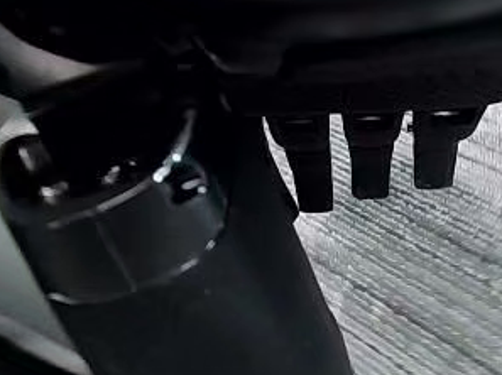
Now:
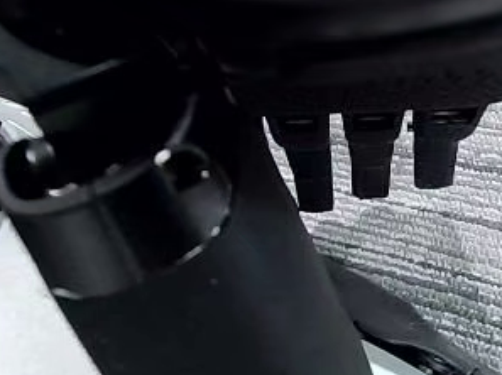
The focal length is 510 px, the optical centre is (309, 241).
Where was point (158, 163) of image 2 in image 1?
moved
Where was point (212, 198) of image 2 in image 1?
moved
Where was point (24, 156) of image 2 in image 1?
on the gripper
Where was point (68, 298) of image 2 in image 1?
on the gripper
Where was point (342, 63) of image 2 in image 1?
on the gripper
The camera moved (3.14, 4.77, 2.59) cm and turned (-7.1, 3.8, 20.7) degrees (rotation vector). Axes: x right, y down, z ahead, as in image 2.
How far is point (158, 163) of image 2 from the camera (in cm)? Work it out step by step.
Same point in image 1: it moved, so can't triangulate
Estimated depth ≈ 5.6 cm
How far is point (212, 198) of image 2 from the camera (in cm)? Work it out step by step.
Same point in image 1: it moved, so can't triangulate
Estimated depth ≈ 6.1 cm
